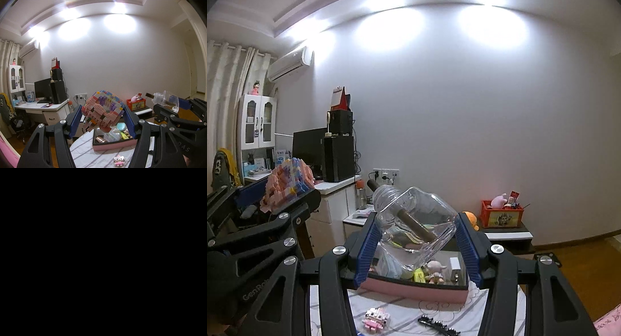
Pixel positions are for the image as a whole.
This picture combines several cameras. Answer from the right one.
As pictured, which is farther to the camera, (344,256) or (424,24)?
(424,24)

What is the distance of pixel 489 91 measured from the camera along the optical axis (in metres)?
1.270

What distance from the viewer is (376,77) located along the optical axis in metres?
1.440

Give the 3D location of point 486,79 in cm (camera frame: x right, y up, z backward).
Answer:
(60.0, 75.2, -126.0)

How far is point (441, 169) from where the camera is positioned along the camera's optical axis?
143.7 centimetres

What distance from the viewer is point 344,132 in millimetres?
1340

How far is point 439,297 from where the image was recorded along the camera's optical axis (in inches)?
11.39

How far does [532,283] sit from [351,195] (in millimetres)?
1473

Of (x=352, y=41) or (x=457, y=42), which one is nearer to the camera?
(x=457, y=42)

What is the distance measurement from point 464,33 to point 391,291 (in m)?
1.840

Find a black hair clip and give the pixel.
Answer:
[440,329]

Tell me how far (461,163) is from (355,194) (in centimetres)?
93.4

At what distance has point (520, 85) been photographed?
1200mm

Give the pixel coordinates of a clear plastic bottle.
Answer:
(417, 219)

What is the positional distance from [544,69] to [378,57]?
158.4 cm

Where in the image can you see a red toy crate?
(501, 215)

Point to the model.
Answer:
(288, 181)

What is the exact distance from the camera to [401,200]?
0.382 ft

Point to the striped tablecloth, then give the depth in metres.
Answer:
(409,313), 0.261 metres

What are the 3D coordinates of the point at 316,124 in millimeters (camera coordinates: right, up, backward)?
(-1033, 473, -1634)

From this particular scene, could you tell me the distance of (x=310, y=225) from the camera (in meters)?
1.162

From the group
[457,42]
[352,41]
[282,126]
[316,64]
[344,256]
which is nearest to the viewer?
[344,256]
